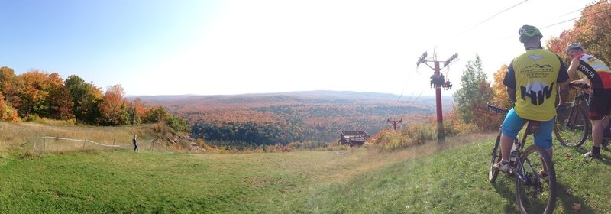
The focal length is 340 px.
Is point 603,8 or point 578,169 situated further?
point 603,8

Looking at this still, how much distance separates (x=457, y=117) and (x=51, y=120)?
185 feet

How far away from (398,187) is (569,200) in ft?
13.7

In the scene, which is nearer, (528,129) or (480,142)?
(528,129)

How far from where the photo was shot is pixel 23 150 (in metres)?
19.6

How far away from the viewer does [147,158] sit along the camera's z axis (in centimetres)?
2284

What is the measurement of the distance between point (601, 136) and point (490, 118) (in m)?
34.3

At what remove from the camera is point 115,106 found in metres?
58.1

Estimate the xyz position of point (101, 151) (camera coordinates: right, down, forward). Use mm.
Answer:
(-14117, 3099, 23312)

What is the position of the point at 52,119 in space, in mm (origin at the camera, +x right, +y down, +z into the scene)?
(-37969, 1890, 50406)

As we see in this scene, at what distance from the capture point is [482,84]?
1710 inches

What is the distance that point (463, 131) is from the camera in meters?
25.5

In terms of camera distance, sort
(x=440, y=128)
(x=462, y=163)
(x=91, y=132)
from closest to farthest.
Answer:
(x=462, y=163)
(x=440, y=128)
(x=91, y=132)

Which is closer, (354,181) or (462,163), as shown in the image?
(462,163)

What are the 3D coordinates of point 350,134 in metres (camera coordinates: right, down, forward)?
(9.02, 5.54, 66.75)

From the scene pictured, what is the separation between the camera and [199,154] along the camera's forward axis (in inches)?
1204

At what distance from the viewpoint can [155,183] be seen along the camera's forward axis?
16.1 m

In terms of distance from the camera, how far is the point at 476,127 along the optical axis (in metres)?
27.4

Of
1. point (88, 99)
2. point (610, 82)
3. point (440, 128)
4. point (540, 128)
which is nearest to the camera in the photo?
point (540, 128)

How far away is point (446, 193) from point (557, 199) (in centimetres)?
203

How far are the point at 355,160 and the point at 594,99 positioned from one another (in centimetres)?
1719

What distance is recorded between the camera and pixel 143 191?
14500 millimetres

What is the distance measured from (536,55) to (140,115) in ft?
229
